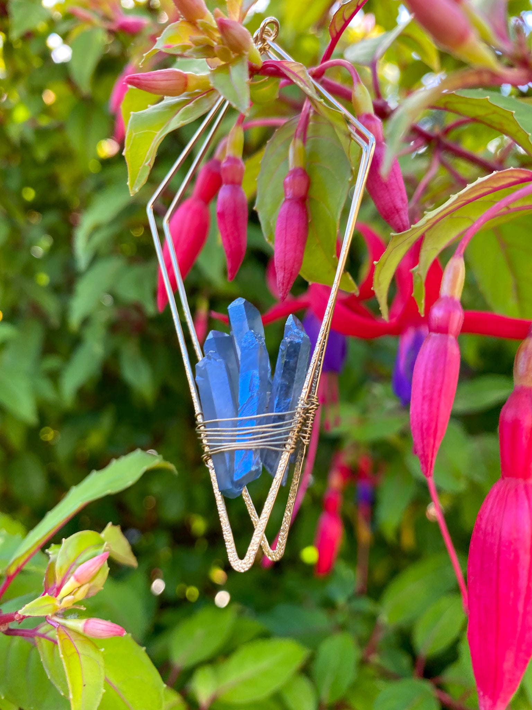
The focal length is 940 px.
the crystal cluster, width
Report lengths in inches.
approximately 0.6 inches
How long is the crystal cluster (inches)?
approximately 1.2 inches
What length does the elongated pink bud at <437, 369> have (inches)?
approximately 1.2 inches
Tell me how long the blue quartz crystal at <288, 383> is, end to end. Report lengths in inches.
approximately 1.0 inches
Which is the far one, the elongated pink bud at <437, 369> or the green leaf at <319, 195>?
the green leaf
